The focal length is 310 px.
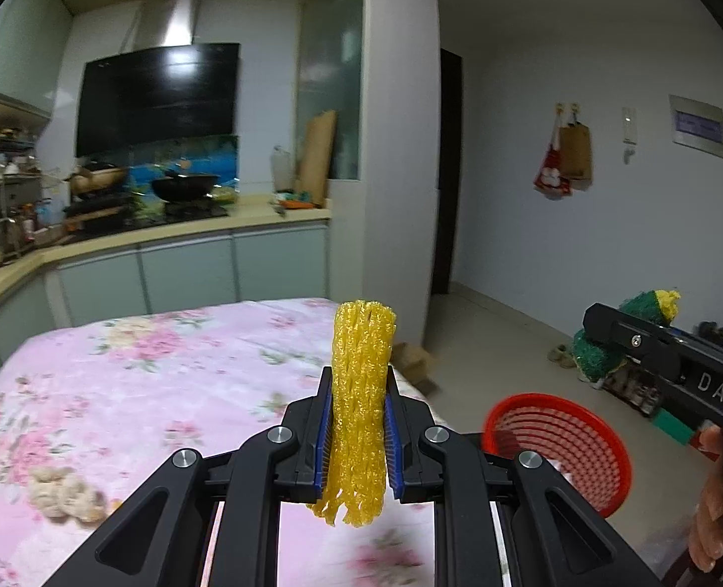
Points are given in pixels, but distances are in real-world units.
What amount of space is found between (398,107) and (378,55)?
20.2 centimetres

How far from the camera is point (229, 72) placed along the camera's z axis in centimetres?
111.0

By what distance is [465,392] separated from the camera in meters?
1.335

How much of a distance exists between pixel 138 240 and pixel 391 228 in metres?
0.893

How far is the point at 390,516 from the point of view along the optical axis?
0.186m

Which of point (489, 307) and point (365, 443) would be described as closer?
point (365, 443)

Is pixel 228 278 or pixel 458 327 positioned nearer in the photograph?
pixel 228 278

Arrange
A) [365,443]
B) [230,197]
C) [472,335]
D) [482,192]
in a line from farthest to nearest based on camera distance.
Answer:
[482,192], [472,335], [230,197], [365,443]

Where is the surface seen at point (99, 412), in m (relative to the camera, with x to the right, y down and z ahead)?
(-0.301, 0.135, 0.237)

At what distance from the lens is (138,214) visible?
1155 millimetres

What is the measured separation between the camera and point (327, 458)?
7.8 centimetres

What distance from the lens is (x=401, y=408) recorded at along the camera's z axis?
0.091 m

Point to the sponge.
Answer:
[653, 305]

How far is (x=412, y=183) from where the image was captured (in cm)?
101.1

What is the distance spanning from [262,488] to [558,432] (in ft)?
1.416

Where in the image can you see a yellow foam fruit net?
(361, 370)

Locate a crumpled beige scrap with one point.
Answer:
(63, 495)

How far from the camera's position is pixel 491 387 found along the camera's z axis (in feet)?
4.490

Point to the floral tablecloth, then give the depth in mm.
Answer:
(130, 370), 315 mm

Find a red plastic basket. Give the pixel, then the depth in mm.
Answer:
[563, 450], 320 mm

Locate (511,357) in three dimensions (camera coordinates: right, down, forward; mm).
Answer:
(881, 366, 1617)

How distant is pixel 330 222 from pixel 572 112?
1.649 metres
